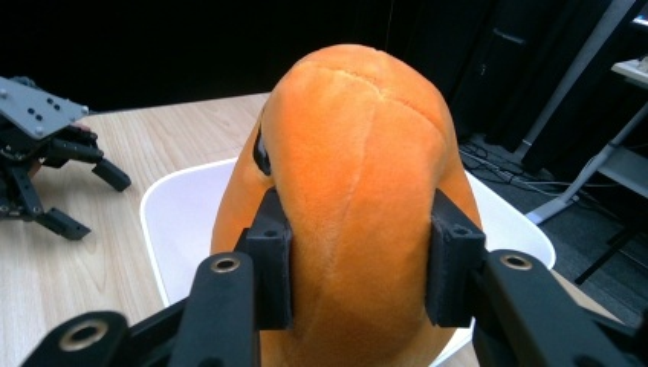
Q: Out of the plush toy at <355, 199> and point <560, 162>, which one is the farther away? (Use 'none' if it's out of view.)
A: point <560, 162>
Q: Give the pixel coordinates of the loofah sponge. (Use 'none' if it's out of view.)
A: none
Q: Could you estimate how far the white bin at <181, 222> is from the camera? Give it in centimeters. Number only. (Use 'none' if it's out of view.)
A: 24.1
